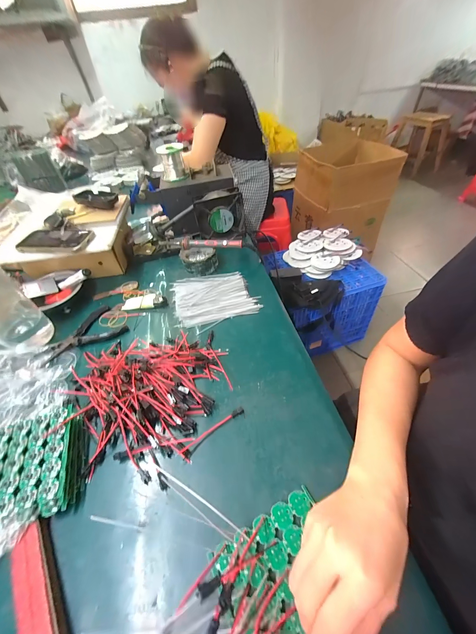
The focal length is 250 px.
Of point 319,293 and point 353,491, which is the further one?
point 319,293

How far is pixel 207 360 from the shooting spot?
413mm

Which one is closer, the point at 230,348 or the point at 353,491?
the point at 353,491

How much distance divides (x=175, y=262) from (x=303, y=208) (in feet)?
3.893

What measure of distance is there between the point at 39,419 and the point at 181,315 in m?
0.259

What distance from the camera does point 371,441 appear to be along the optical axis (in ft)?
0.913

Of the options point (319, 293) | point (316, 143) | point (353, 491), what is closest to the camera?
point (353, 491)

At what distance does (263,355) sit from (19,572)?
35.2 centimetres

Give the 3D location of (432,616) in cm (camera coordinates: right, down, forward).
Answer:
(16.8, 25.9, 21.7)

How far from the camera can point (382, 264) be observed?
5.606ft

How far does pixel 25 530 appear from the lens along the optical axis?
0.871ft

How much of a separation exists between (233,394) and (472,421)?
26.0 centimetres

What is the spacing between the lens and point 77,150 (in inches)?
63.80

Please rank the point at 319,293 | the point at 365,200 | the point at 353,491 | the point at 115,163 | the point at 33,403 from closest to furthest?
the point at 353,491
the point at 33,403
the point at 319,293
the point at 115,163
the point at 365,200

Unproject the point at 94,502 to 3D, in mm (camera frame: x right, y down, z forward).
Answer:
(-169, 218, 296)

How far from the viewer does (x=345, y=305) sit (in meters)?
1.041

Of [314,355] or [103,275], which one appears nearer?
[103,275]

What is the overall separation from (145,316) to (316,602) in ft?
1.503

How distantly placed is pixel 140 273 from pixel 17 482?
44.6 centimetres

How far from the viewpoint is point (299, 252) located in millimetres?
1139

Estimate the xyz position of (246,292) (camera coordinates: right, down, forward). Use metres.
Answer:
(0.017, -0.050, 0.514)

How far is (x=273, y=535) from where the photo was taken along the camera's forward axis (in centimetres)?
25.5

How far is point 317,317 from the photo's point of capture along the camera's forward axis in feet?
3.304
